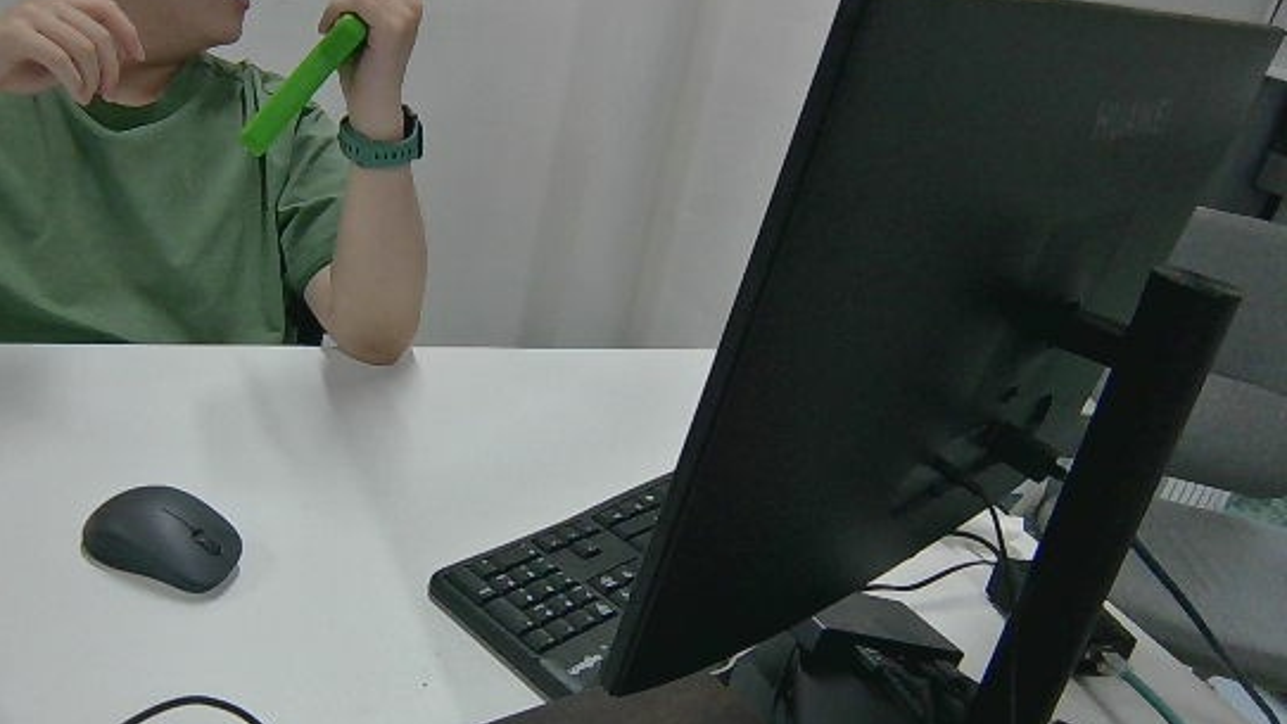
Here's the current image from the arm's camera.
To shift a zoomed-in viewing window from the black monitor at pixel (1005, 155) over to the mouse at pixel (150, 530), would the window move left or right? Left
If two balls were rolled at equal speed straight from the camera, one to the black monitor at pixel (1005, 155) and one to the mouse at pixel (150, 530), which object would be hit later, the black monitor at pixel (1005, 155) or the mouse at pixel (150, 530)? The mouse
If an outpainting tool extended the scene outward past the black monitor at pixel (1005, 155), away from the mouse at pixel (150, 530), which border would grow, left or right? Right
